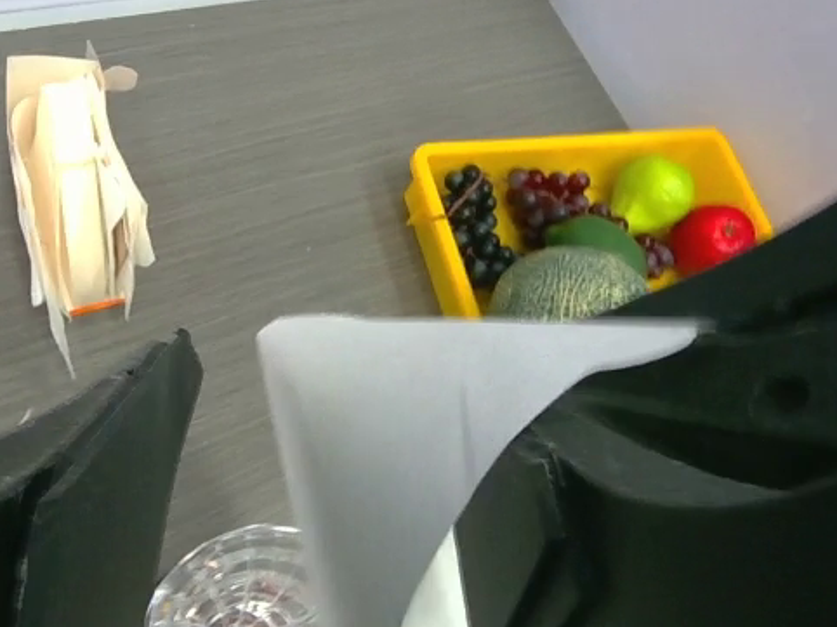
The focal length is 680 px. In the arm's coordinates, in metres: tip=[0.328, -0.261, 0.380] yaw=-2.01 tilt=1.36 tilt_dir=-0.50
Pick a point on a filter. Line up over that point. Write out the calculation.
Filter: pixel (231, 626)
Spot straight below the gripper: (306, 368)
Error right in the image ≈ 0.026 m, after correcting for the viewing angle (in raw pixels, the point is left of the landing spot)
Error up in the image ≈ -0.051 m
Image right, in the arm's axes = (cos(yaw), sin(yaw)) = (cos(-2.01), sin(-2.01)) = (-0.425, -0.905)
Image up, in the arm's axes = (-sin(yaw), cos(yaw)) = (0.905, -0.425)
Move = error right × image right + error up × image up = 0.026 × (-0.425, -0.905) + (-0.051) × (0.905, -0.425) = (-0.057, -0.002) m
Target = tip + move = (0.328, -0.261) + (-0.057, -0.002) = (0.271, -0.263) m
Distance to move = √((-0.057)² + (-0.002)²) = 0.057 m
Lined up to begin with (within 0.02 m)? 0.057 ≥ 0.02, so no
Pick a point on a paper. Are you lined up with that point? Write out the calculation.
Paper: pixel (80, 204)
Spot straight below the gripper: (306, 368)
Error right in the image ≈ -0.080 m
Error up in the image ≈ 0.190 m
Image right, in the arm's axes = (cos(yaw), sin(yaw)) = (cos(-2.01), sin(-2.01)) = (-0.425, -0.905)
Image up, in the arm's axes = (-sin(yaw), cos(yaw)) = (0.905, -0.425)
Move = error right × image right + error up × image up = -0.080 × (-0.425, -0.905) + 0.190 × (0.905, -0.425) = (0.206, -0.008) m
Target = tip + move = (0.328, -0.261) + (0.206, -0.008) = (0.534, -0.269) m
Distance to move = √(0.206² + (-0.008)²) = 0.206 m
Lined up (within 0.02 m)? 0.206 ≥ 0.02, so no
